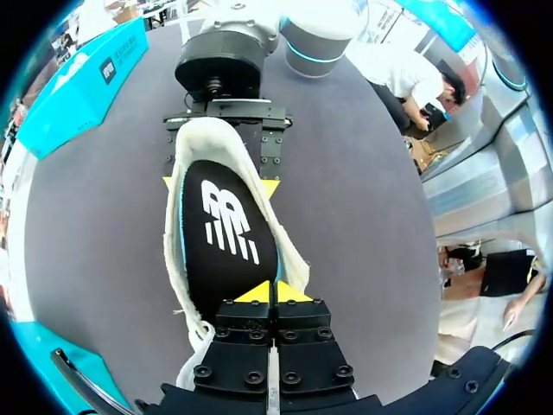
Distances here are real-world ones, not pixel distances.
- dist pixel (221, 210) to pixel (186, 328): 16.3 cm
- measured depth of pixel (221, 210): 10.9 cm
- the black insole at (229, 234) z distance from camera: 10.7 cm
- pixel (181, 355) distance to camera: 14.9 cm
